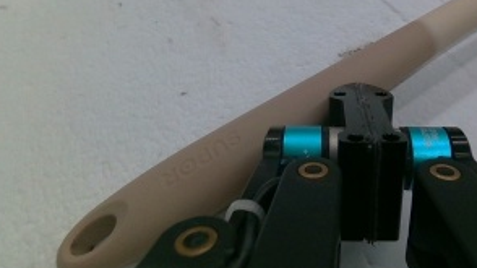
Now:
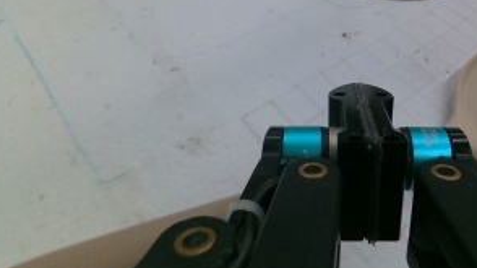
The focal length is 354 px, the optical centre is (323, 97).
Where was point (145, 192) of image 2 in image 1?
[218, 2]
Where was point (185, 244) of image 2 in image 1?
on the gripper
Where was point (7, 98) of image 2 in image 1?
out of view
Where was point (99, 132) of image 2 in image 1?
out of view
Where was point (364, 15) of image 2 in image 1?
out of view
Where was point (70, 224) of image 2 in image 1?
[148, 26]
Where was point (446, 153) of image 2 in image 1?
on the gripper
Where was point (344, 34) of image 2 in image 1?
out of view
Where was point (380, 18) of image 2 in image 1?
out of view
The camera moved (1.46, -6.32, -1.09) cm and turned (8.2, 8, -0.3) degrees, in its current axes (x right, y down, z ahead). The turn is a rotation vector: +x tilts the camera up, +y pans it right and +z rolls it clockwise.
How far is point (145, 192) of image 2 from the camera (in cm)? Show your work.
Match in image 1: (218, 2)
Lens distortion: small
With the camera's turn undone = (218, 2) rotated by (-8.2, -8, 0.3) degrees = (166, 51)
Shift in y = 51 - 192 = -141 px
Pixels from centre = 51 - 97 = -46 px
Depth = (focal length * move down - pixels from centre * move ahead) / shift = (354 * (-6.32) - (-46) * (-1.09)) / (-141) = (-2237.28 - 50.14) / (-141) = -2287.42 / (-141) = 16.2 cm
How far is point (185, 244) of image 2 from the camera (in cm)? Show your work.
Match in image 1: it moves with the camera, so can't triangulate
Depth by eye: about 5.3 cm
